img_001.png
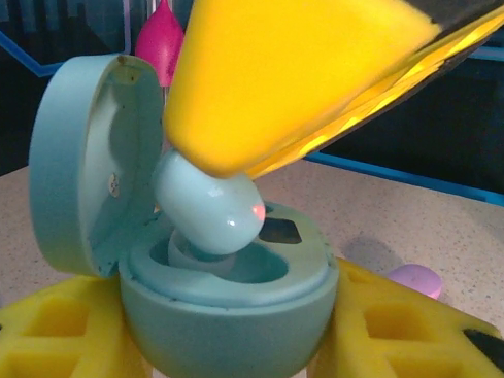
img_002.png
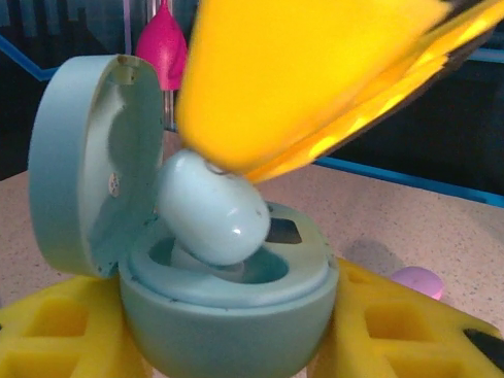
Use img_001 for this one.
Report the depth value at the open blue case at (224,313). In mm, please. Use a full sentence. From the look of it, the open blue case at (224,313) is 60 mm from the camera.
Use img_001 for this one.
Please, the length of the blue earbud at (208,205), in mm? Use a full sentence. Measured along its longest side, the blue earbud at (208,205) is about 19 mm.
